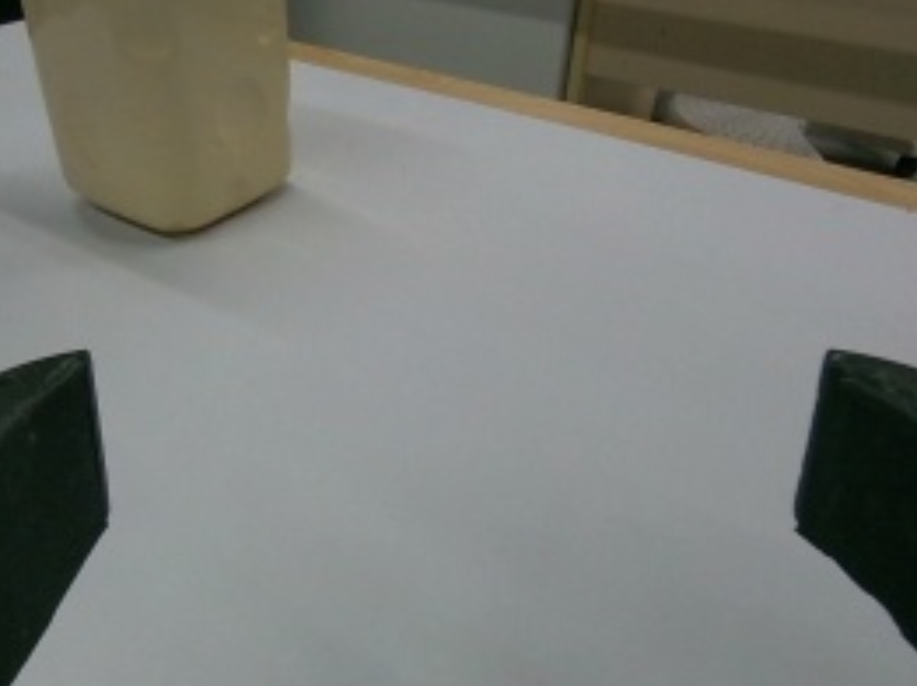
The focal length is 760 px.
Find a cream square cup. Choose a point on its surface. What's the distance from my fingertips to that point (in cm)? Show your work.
Where the fingertips would meet: pixel (443, 376), depth: about 11.2 cm
Cream square cup: pixel (155, 5), depth: about 25.8 cm
Ahead = object depth - fingertip depth = 25.8 - 11.2 = 14.6 cm
Right of the fingertips: about -8.6 cm
Down from the fingertips: about -11.8 cm
Straight-line distance = sqrt(ahead^2 + right^2 + down^2) = sqrt(14.6^2 + (-8.6)^2 + (-11.8)^2) = 20.6 cm
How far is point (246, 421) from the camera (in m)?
0.225
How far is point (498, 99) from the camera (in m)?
0.514
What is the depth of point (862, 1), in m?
1.159
